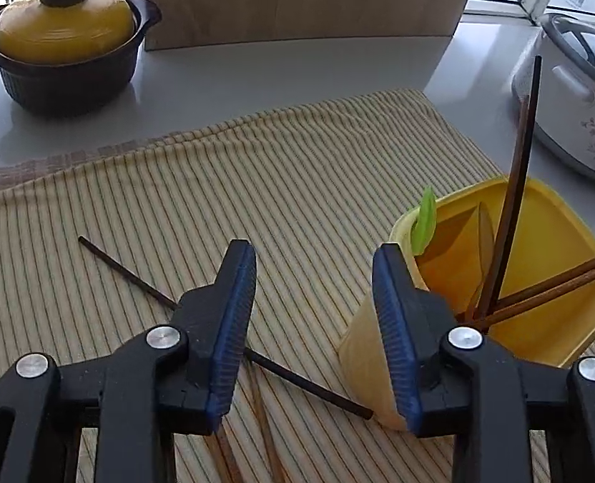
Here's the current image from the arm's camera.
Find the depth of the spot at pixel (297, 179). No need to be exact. roughly 41 centimeters
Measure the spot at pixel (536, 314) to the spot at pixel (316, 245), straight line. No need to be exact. roughly 18 centimeters
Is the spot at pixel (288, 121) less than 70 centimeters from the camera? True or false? true
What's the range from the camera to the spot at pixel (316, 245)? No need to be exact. roughly 37 centimeters
